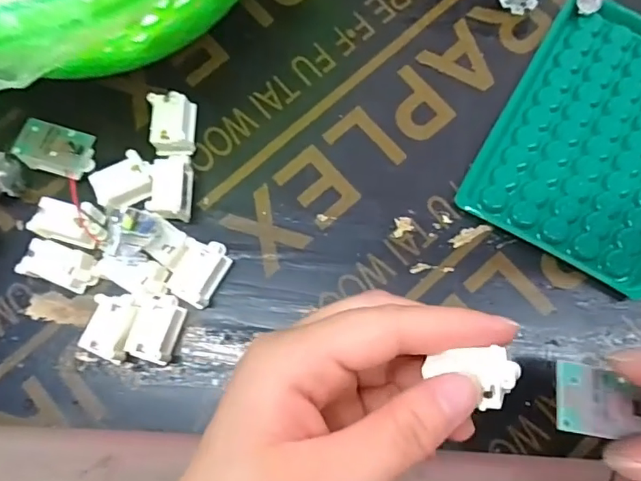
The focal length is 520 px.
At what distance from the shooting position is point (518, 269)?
23.3 cm

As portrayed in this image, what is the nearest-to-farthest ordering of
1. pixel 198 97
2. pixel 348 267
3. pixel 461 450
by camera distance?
pixel 461 450, pixel 348 267, pixel 198 97

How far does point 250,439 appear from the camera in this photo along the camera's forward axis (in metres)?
0.145

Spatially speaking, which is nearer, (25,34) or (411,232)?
(25,34)

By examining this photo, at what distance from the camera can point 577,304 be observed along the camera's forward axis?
0.226 m

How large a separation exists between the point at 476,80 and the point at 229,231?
142mm

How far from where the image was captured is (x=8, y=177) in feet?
0.810

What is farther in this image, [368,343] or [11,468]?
[11,468]

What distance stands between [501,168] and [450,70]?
0.057 meters

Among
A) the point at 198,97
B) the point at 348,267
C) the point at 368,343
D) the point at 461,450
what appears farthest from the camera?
the point at 198,97

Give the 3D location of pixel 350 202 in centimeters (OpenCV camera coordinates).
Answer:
(1.5, -1.7, 24.8)

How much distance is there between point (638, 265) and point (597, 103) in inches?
3.18

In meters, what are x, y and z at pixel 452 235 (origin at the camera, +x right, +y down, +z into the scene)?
(0.063, -0.002, 0.240)

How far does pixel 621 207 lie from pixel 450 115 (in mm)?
91

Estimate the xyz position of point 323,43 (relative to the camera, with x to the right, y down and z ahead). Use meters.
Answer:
(0.002, -0.098, 0.270)

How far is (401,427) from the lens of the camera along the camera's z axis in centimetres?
14.2

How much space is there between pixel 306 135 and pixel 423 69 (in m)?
0.067

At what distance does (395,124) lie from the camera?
0.840ft

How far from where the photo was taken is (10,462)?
217 mm

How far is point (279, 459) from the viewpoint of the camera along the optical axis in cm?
14.0

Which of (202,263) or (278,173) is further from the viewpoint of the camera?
(278,173)

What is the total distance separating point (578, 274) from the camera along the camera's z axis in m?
0.229

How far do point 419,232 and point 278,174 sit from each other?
7.2cm
